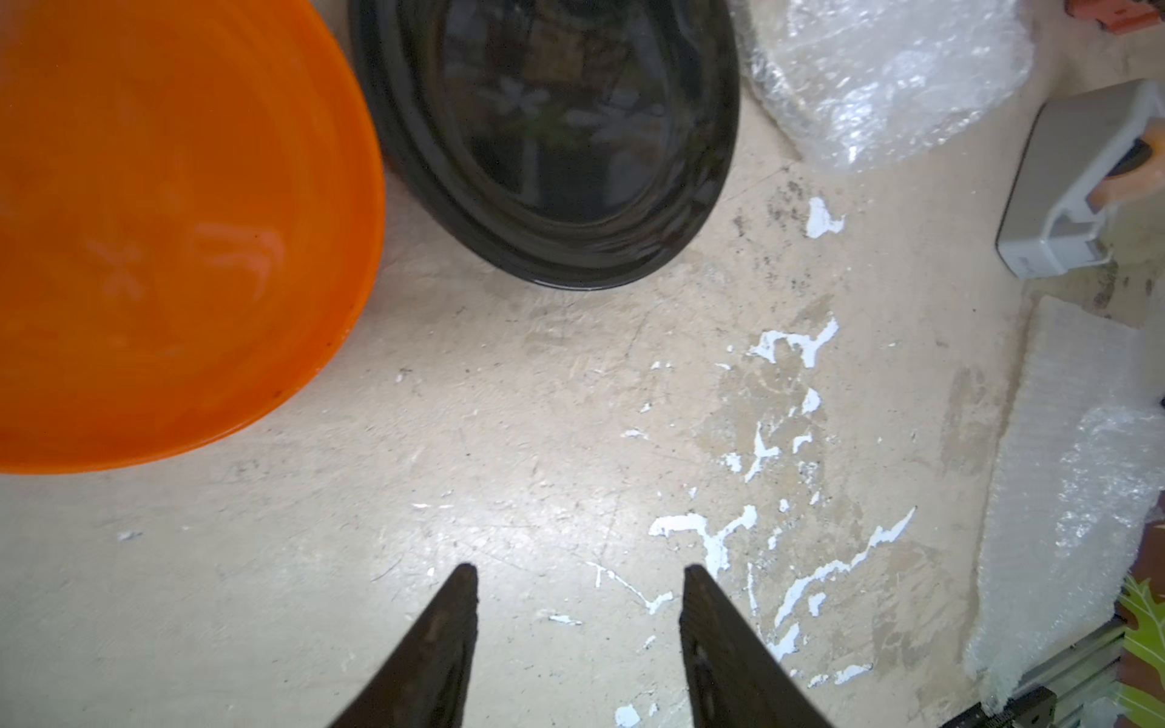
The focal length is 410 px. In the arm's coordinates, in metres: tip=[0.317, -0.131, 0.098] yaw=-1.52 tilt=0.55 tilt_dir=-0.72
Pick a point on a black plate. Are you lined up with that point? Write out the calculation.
Black plate: pixel (556, 114)
Where the gripper would land: (501, 470)
Gap right in the image ≈ 0.022 m
Gap up in the image ≈ 0.134 m
Image right, in the arm's axes = (cos(yaw), sin(yaw)) = (cos(-1.52), sin(-1.52)) = (0.051, -0.999)
Image up, in the arm's axes = (-sin(yaw), cos(yaw)) = (0.999, 0.051)
Move = gap right * image right + gap up * image up = 0.022 * (0.051, -0.999) + 0.134 * (0.999, 0.051) = (0.135, -0.015) m
New position = tip + move = (0.317, -0.131) + (0.135, -0.015) = (0.452, -0.146) m
Distance to move = sqrt(0.135^2 + (-0.015)^2) = 0.136 m
Lined up (within 0.02 m)? 0.136 >= 0.02, so no
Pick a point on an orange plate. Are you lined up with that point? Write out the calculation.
Orange plate: pixel (192, 175)
Where the gripper would land: (501, 470)
Gap right in the image ≈ -0.092 m
Gap up in the image ≈ 0.099 m
Image right, in the arm's axes = (cos(yaw), sin(yaw)) = (cos(-1.52), sin(-1.52)) = (0.051, -0.999)
Image up, in the arm's axes = (-sin(yaw), cos(yaw)) = (0.999, 0.051)
Move = gap right * image right + gap up * image up = -0.092 * (0.051, -0.999) + 0.099 * (0.999, 0.051) = (0.094, 0.097) m
New position = tip + move = (0.317, -0.131) + (0.094, 0.097) = (0.411, -0.034) m
Distance to move = sqrt(0.094^2 + 0.097^2) = 0.135 m
Lined up (within 0.02 m)? 0.135 >= 0.02, so no
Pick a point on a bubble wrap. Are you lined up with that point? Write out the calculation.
Bubble wrap: pixel (880, 77)
Where the gripper would land: (501, 470)
Gap right in the image ≈ 0.153 m
Gap up in the image ≈ 0.154 m
Image right, in the arm's axes = (cos(yaw), sin(yaw)) = (cos(-1.52), sin(-1.52)) = (0.051, -0.999)
Image up, in the arm's axes = (-sin(yaw), cos(yaw)) = (0.999, 0.051)
Move = gap right * image right + gap up * image up = 0.153 * (0.051, -0.999) + 0.154 * (0.999, 0.051) = (0.162, -0.145) m
New position = tip + move = (0.317, -0.131) + (0.162, -0.145) = (0.479, -0.276) m
Distance to move = sqrt(0.162^2 + (-0.145)^2) = 0.217 m
Lined up (within 0.02 m)? 0.217 >= 0.02, so no
